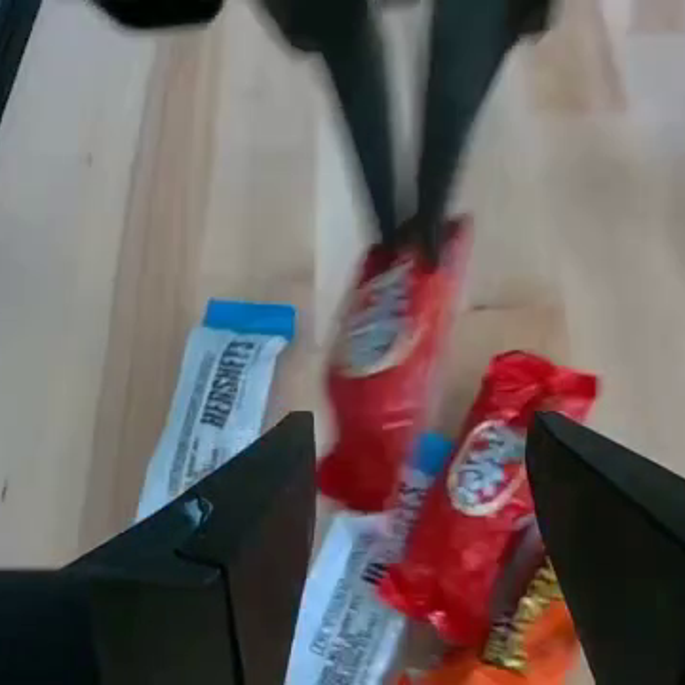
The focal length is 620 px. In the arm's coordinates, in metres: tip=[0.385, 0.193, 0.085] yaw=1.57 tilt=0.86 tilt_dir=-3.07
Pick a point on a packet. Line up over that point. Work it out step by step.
Packet: at (406, 295)
Where the gripper would land: (439, 526)
Gap right in the image ≈ -0.005 m
Gap up in the image ≈ 0.038 m
Image right, in the arm's axes = (cos(yaw), sin(yaw)) = (cos(1.57), sin(1.57)) = (0.001, 1.000)
Image up, in the arm's axes = (-sin(yaw), cos(yaw)) = (-1.000, 0.001)
Move = gap right * image right + gap up * image up = -0.005 * (0.001, 1.000) + 0.038 * (-1.000, 0.001) = (-0.038, -0.005) m
Goal = tip + move = (0.385, 0.193) + (-0.038, -0.005) = (0.347, 0.188) m
Length of the move = sqrt((-0.038)^2 + (-0.005)^2) = 0.038 m
Lined up before moving (within 0.02 m)? 0.038 >= 0.02, so no
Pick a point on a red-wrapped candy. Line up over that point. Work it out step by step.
Red-wrapped candy: at (434, 587)
Where the gripper would land: (439, 526)
Gap right in the image ≈ -0.002 m
Gap up in the image ≈ -0.015 m
Image right, in the arm's axes = (cos(yaw), sin(yaw)) = (cos(1.57), sin(1.57)) = (0.001, 1.000)
Image up, in the arm's axes = (-sin(yaw), cos(yaw)) = (-1.000, 0.001)
Move = gap right * image right + gap up * image up = -0.002 * (0.001, 1.000) + (-0.015) * (-1.000, 0.001) = (0.015, -0.002) m
Goal = tip + move = (0.385, 0.193) + (0.015, -0.002) = (0.400, 0.191) m
Length of the move = sqrt(0.015^2 + (-0.002)^2) = 0.015 m
Lined up before moving (within 0.02 m)? 0.015 < 0.02, so yes
